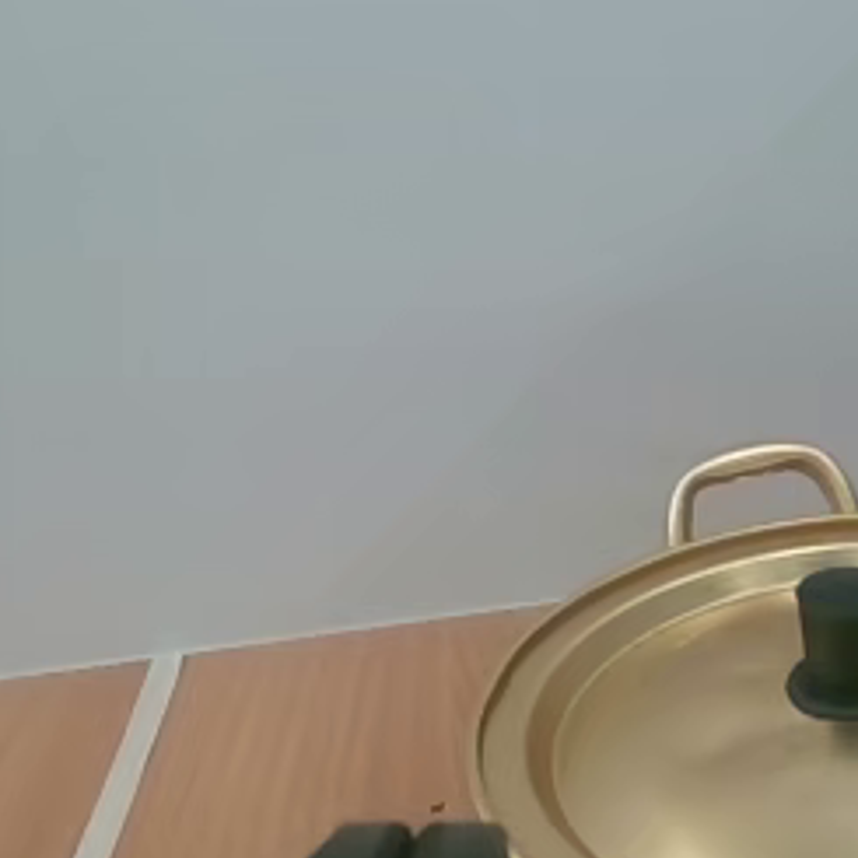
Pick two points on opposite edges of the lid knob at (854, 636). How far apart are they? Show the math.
Real size: about 3.1 cm
Opposite edges: (854, 569), (854, 719)
Size in pixels = 719 - 569 = 150 px
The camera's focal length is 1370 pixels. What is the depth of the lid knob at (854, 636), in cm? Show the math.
Depth = focal length * real size / size in pixels = 1370 * 3.1 / 150 = 28.3 cm
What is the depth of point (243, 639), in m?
0.507
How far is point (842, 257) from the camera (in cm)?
45.3
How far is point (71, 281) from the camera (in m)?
0.445
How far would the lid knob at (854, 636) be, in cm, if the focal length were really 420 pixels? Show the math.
Depth = focal length * real size / size in pixels = 420 * 3.1 / 150 = 8.7 cm
